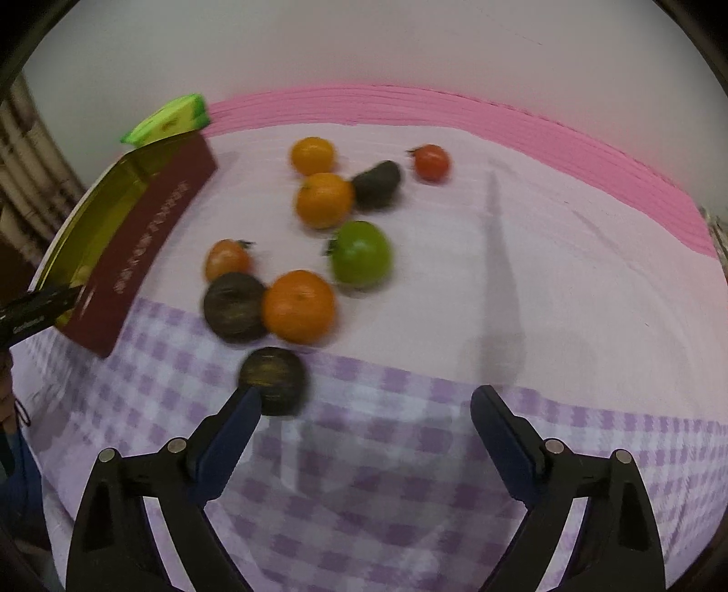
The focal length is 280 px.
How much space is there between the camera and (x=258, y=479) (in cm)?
11.9

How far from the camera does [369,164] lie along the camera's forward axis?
0.729ft

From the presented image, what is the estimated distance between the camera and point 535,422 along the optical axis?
0.112 meters

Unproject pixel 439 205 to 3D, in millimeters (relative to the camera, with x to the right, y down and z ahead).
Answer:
(55, -77, 194)

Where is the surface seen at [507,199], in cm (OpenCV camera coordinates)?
(11.0, -8.6, 18.8)

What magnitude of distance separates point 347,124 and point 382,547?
0.362 meters

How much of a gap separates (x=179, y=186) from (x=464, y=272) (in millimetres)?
255

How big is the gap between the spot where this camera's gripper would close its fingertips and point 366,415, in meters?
0.017

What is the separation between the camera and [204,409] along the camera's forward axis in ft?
0.443

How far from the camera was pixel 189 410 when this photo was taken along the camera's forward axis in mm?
134

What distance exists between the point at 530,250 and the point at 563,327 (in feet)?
0.189

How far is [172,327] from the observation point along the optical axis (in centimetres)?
16.0

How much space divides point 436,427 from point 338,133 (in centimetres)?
28.1

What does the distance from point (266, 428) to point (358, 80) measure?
45.0 centimetres

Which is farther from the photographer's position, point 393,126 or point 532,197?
point 393,126

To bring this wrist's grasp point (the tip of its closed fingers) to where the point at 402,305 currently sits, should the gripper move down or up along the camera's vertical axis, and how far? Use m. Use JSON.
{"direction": "up", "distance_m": 0.039}

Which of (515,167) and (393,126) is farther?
(393,126)

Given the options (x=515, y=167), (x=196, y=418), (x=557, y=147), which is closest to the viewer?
(x=196, y=418)

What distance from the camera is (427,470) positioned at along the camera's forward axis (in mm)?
119

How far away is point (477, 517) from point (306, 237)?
200mm

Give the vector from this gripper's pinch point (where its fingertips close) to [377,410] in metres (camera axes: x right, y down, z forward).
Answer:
(0.004, 0.014, 0.005)

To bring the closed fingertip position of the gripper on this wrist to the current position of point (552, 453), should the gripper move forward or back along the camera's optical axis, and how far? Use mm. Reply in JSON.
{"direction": "back", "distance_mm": 69}

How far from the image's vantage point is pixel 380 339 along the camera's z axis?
0.497 feet

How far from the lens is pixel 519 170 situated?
0.205 metres

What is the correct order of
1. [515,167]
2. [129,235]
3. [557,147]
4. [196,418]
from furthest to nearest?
[557,147]
[515,167]
[129,235]
[196,418]

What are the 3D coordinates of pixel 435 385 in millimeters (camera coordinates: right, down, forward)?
(35, 39, 138)

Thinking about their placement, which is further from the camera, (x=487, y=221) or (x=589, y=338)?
(x=487, y=221)
